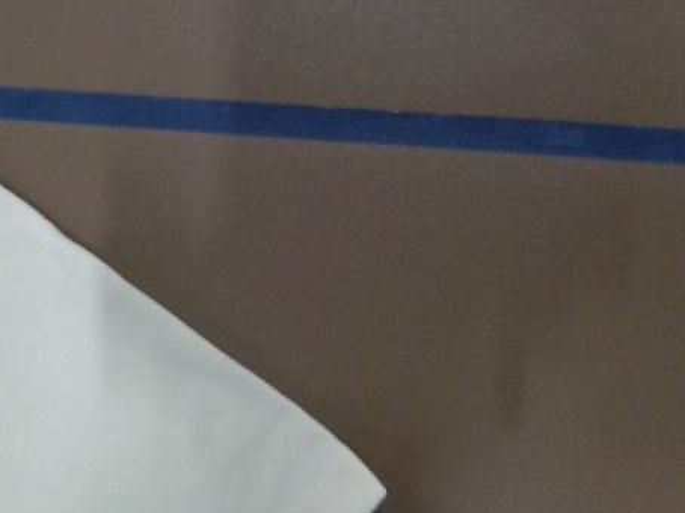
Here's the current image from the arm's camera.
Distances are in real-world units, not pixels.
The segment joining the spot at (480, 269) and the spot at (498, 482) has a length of 2.6 inches.
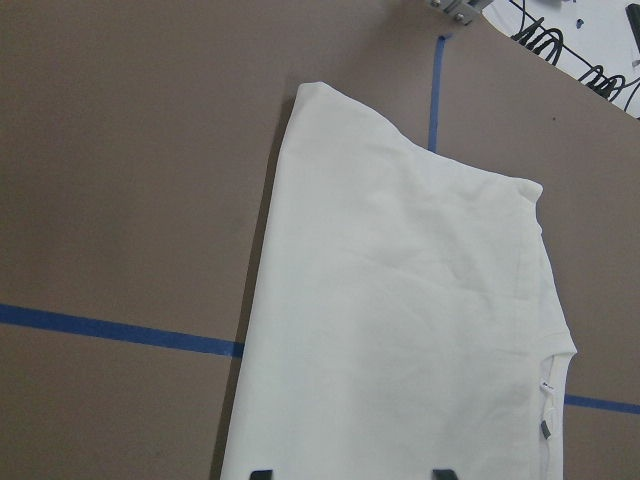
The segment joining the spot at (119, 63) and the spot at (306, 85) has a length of 5.6 inches.
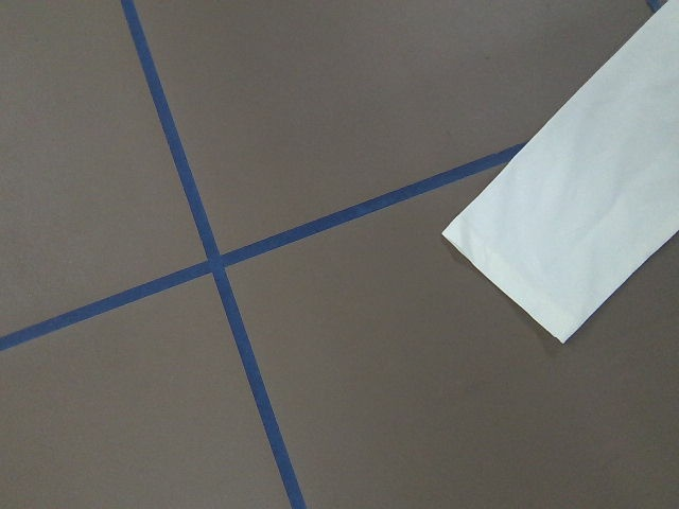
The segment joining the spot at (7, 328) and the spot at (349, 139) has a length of 11.9 inches.
